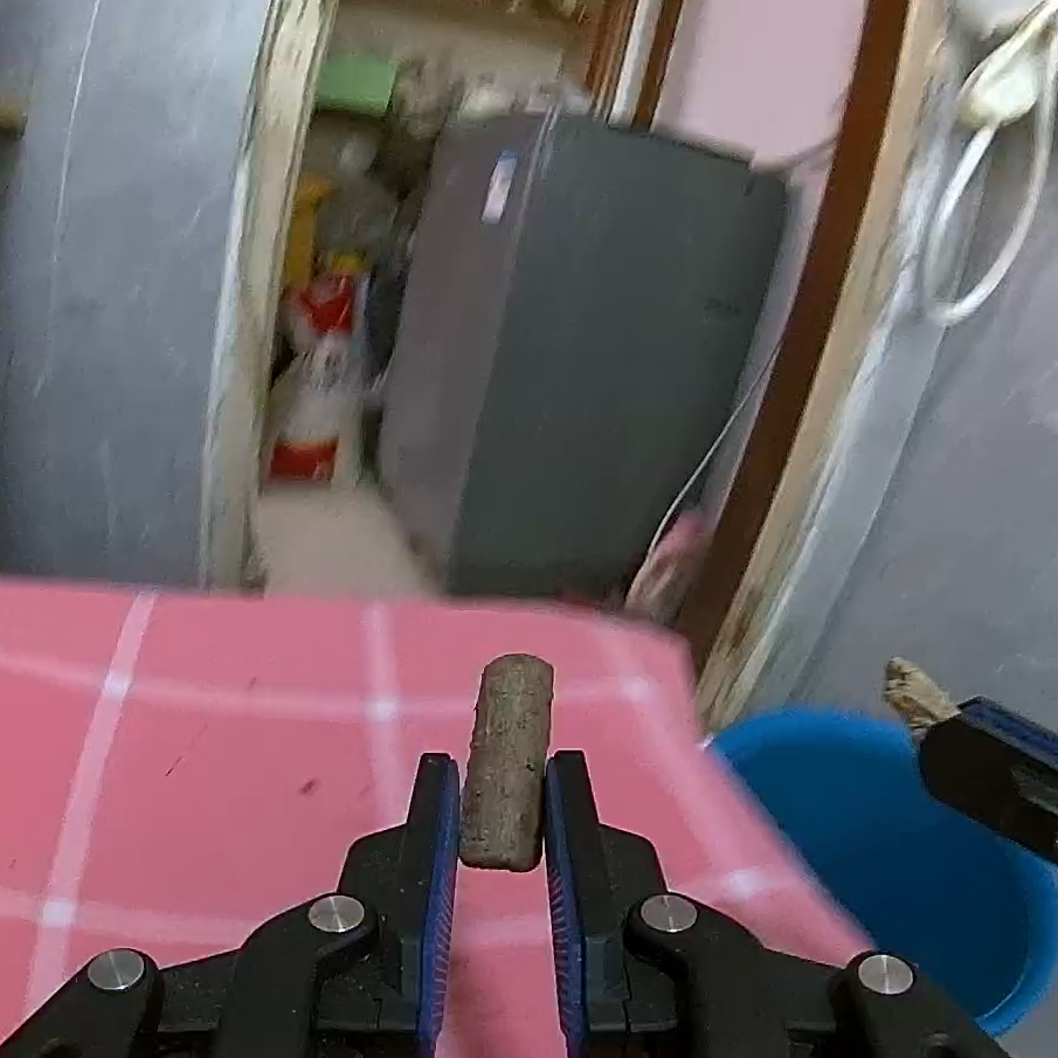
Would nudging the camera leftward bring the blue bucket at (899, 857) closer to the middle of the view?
no
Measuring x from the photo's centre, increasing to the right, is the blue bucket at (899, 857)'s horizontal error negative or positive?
positive
